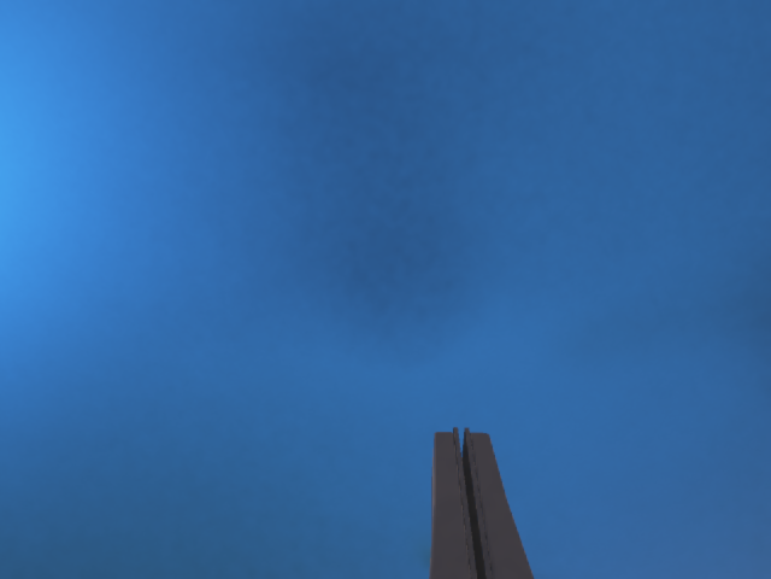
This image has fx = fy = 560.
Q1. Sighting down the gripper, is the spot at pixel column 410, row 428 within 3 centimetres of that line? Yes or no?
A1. yes

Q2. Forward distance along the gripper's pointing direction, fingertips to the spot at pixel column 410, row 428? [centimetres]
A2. 2.0 centimetres

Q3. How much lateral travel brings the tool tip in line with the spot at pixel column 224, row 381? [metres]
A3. left by 0.041 metres

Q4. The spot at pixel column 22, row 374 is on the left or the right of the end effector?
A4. left

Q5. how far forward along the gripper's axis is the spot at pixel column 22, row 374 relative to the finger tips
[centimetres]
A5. 1.2 centimetres

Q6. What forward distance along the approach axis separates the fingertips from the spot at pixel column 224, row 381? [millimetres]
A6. 16 millimetres

